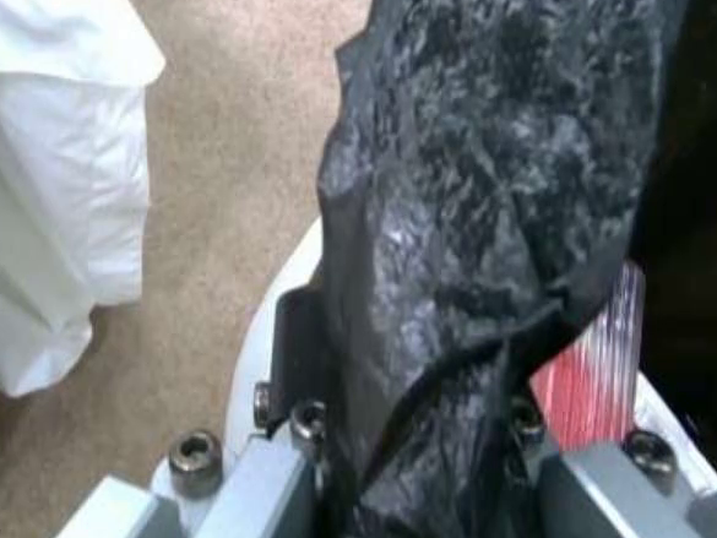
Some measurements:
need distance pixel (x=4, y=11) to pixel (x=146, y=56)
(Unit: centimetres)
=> roughly 6.2 centimetres
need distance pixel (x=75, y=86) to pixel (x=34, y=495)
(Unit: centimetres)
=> roughly 30.8 centimetres
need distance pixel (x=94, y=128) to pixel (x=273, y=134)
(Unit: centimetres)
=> roughly 48.5 centimetres
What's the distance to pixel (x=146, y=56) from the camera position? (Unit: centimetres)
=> roughly 26.7 centimetres
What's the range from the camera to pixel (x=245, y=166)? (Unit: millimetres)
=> roughly 730 millimetres
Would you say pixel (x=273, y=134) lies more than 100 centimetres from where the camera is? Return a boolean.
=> false
